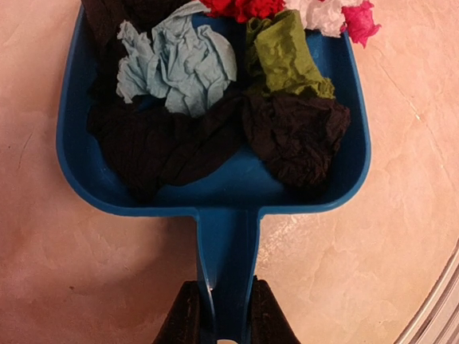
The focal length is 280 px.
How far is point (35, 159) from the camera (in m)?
0.100
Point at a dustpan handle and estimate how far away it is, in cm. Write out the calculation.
Location: (228, 232)
Edge pixels: (198, 276), (253, 276)
Span in pixels = 253 - 198 = 55 px
True span: about 1.6 cm
Distance = focal length * true span / span in pixels = 280 * 1.6 / 55 = 8.1 cm
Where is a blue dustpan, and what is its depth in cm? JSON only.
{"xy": [229, 254], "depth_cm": 8.0}
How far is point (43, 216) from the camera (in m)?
0.098
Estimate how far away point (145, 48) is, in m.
0.088
